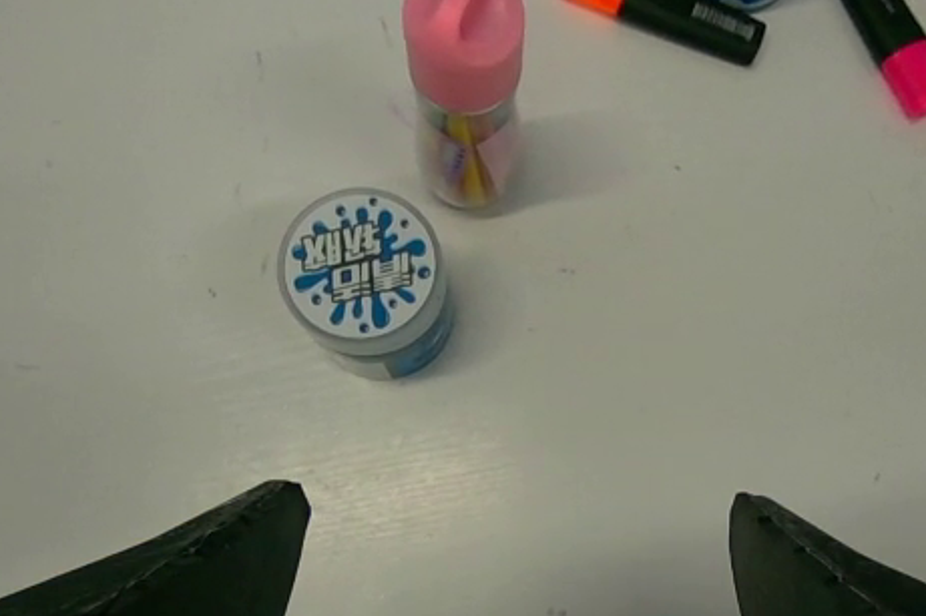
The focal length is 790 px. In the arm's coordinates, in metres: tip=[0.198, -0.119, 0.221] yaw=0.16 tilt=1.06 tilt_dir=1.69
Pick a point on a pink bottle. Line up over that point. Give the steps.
Pink bottle: pixel (460, 13)
Where the gripper would land: (496, 535)
Offset right in the image ≈ -0.016 m
Offset up in the image ≈ 0.164 m
Image right, in the arm's axes = (cos(yaw), sin(yaw)) = (cos(0.16), sin(0.16)) = (0.987, 0.159)
Image up, in the arm's axes = (-sin(yaw), cos(yaw)) = (-0.159, 0.987)
Move = offset right × image right + offset up × image up = -0.016 × (0.987, 0.159) + 0.164 × (-0.159, 0.987) = (-0.042, 0.159) m
Goal = tip + move = (0.198, -0.119) + (-0.042, 0.159) = (0.156, 0.040) m
Distance to move = √((-0.042)² + 0.159²) = 0.164 m
Lined up already (within 0.02 m)? 0.164 ≥ 0.02, so no
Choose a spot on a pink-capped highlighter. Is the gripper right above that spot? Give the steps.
Pink-capped highlighter: pixel (898, 47)
Where the gripper would land: (496, 535)
Offset right in the image ≈ 0.196 m
Offset up in the image ≈ 0.243 m
Image right, in the arm's axes = (cos(yaw), sin(yaw)) = (cos(0.16), sin(0.16)) = (0.987, 0.159)
Image up, in the arm's axes = (-sin(yaw), cos(yaw)) = (-0.159, 0.987)
Move = offset right × image right + offset up × image up = 0.196 × (0.987, 0.159) + 0.243 × (-0.159, 0.987) = (0.155, 0.271) m
Goal = tip + move = (0.198, -0.119) + (0.155, 0.271) = (0.353, 0.152) m
Distance to move = √(0.155² + 0.271²) = 0.312 m
Lined up (within 0.02 m)? 0.312 ≥ 0.02, so no
